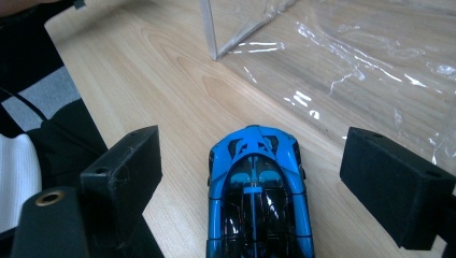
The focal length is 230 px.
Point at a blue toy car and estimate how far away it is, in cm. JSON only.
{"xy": [258, 212], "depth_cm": 13.3}
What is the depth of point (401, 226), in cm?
6.9
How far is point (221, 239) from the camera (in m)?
0.139
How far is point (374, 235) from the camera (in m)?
0.143
